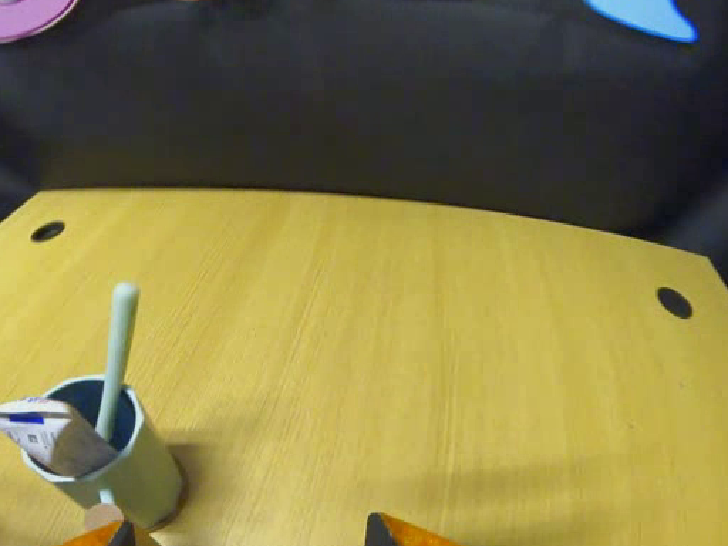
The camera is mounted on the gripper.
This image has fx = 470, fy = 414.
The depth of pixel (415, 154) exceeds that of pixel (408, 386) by 21.0 cm.
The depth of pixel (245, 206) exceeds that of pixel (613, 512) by 34.2 cm.
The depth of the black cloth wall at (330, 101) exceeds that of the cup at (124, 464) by 34.0 cm.
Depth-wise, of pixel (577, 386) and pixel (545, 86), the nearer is pixel (577, 386).
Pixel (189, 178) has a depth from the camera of 60.5 cm.
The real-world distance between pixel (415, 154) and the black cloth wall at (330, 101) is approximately 12.9 cm.
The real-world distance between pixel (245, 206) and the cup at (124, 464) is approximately 46.9 cm.
